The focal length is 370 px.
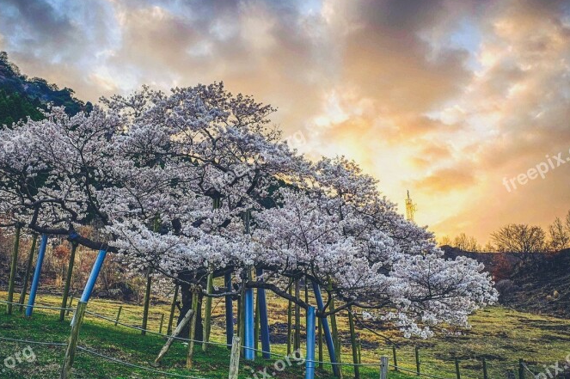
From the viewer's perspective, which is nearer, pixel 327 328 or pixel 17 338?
pixel 17 338

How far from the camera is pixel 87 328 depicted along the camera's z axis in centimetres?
1752

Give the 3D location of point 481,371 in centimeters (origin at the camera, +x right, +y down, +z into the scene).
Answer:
(1490, 1382, 2820)

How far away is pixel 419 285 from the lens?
1583cm

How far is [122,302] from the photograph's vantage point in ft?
133

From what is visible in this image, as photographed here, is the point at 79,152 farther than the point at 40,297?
No

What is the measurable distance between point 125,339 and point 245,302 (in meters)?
5.92

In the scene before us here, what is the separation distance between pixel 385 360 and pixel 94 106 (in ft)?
59.7

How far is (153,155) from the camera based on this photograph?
19595mm

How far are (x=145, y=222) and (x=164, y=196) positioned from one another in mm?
1689

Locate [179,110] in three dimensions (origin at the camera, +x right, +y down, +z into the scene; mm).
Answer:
(-5414, -4038, 18777)

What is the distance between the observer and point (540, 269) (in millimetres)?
66976

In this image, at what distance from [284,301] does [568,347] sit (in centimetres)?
3262

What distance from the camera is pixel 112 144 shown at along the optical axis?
18568mm

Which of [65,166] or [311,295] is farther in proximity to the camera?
[311,295]

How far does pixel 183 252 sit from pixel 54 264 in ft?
124

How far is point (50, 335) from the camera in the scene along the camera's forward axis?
47.6 feet

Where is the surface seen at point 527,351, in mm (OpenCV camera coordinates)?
(22412, 14963, 34510)

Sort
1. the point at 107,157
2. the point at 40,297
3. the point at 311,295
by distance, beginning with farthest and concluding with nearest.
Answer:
the point at 311,295 → the point at 40,297 → the point at 107,157

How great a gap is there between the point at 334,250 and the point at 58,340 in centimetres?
1096

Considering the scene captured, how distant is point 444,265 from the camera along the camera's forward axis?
1569 centimetres

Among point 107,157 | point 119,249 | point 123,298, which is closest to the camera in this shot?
point 119,249

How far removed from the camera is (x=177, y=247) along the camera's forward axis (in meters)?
15.3
